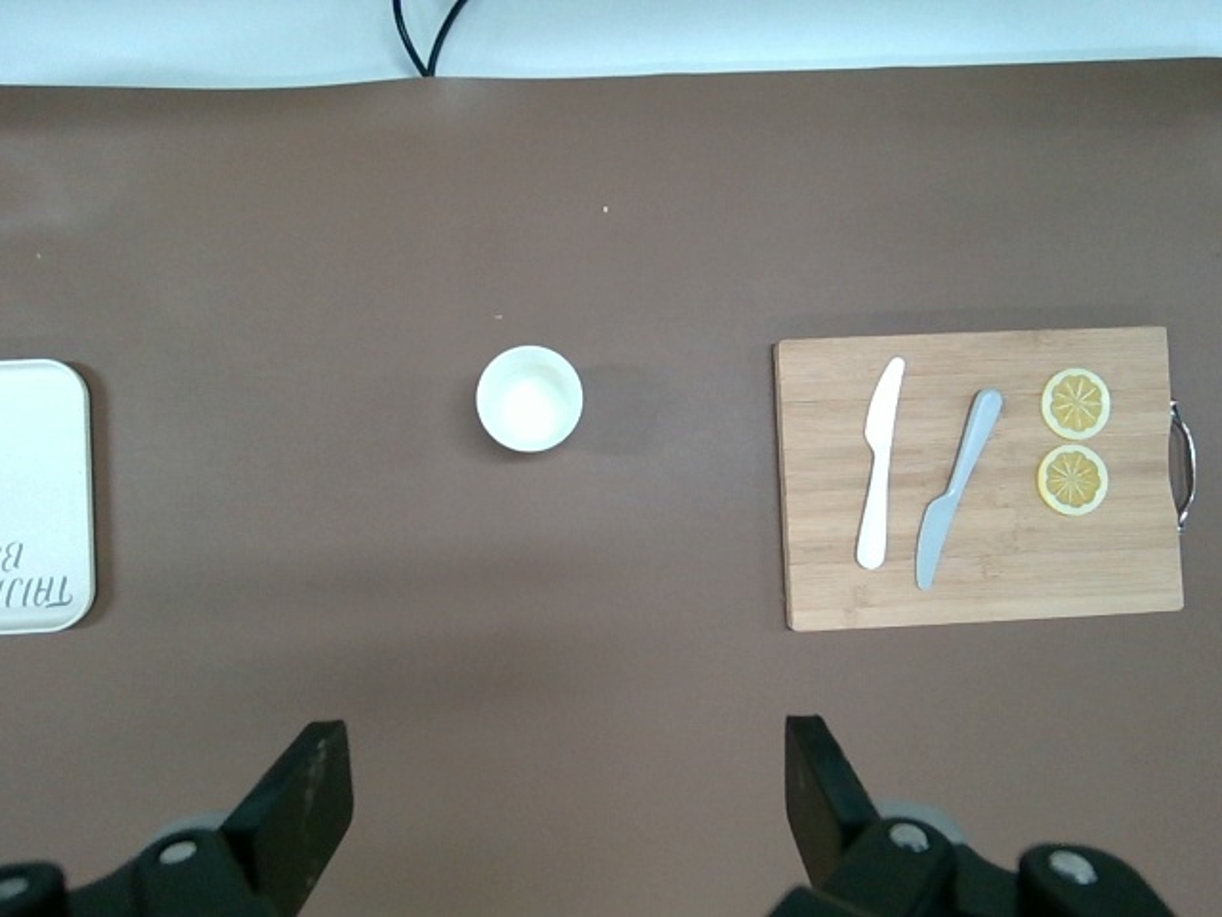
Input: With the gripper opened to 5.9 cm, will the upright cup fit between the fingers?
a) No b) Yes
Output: a)
